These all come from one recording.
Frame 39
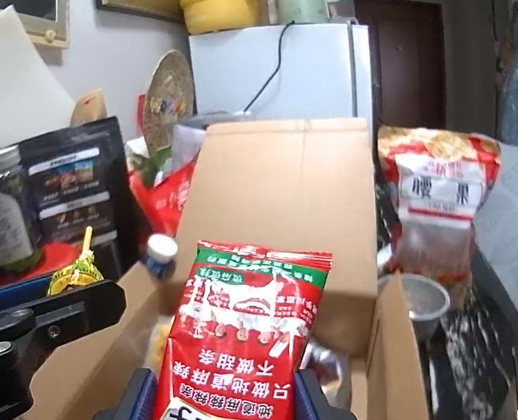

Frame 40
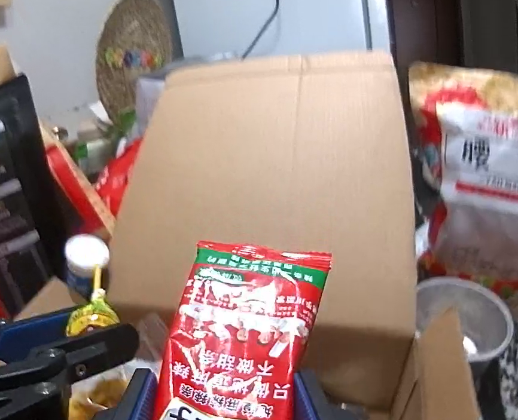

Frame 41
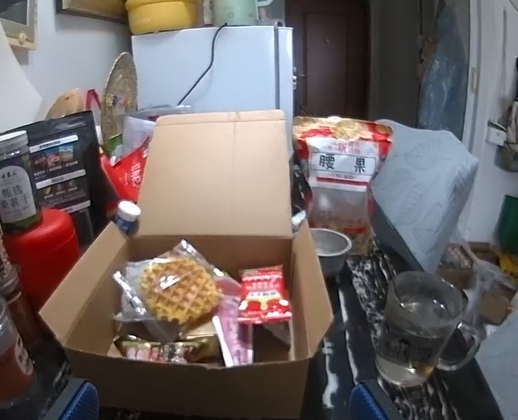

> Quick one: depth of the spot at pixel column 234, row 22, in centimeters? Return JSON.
{"answer_cm": 107.0}
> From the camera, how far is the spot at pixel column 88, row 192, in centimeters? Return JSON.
{"answer_cm": 51.2}
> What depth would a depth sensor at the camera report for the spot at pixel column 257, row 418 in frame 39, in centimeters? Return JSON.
{"answer_cm": 10.0}
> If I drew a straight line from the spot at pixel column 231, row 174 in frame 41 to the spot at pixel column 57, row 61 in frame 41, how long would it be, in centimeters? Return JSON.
{"answer_cm": 59.7}
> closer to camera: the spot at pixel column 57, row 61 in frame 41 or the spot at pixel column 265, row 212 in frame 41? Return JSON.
{"answer": "spot at pixel column 265, row 212 in frame 41"}
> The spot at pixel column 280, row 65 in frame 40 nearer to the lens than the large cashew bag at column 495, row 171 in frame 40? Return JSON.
{"answer": false}
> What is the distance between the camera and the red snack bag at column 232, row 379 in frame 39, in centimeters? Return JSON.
{"answer_cm": 11.0}
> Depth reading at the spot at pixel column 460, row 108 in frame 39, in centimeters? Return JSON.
{"answer_cm": 309.8}
